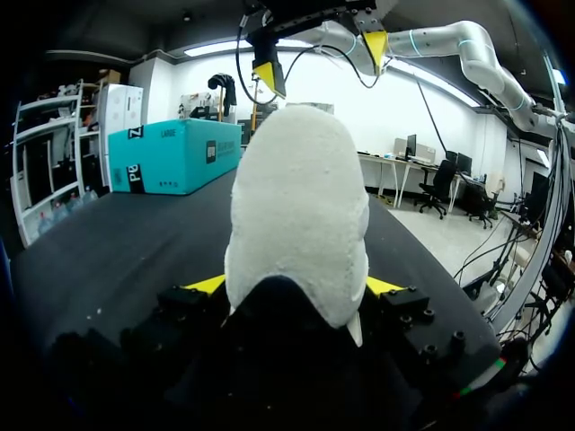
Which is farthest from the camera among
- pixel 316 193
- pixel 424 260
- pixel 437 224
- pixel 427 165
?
pixel 427 165

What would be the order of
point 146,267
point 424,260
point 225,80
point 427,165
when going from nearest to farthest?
point 146,267
point 424,260
point 225,80
point 427,165

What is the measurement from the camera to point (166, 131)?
0.29 m

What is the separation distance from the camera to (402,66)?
2.08 m

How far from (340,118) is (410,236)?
3017 millimetres

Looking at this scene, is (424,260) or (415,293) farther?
(424,260)

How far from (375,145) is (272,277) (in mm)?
3376

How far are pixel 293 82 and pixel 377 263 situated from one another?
318.7cm

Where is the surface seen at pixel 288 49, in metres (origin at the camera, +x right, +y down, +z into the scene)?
(-0.051, -2.725, 2.332)

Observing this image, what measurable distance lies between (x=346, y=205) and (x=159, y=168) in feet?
1.32

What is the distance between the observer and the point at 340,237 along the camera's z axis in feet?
0.22

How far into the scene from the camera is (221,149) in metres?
0.50

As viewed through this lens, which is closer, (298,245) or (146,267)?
(298,245)

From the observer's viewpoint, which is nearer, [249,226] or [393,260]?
[249,226]

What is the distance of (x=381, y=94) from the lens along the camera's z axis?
99.63 inches

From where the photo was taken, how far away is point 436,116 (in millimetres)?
2540

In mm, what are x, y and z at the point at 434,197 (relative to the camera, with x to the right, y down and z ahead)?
(2405, -236, 2529)

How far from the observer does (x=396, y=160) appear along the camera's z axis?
249.2cm

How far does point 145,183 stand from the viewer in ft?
1.09

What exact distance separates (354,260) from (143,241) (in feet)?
0.78

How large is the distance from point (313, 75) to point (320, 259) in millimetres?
3303

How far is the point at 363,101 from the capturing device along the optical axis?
2.62 metres

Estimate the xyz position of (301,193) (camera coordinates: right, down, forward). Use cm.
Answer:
(0.3, -0.6, 6.6)
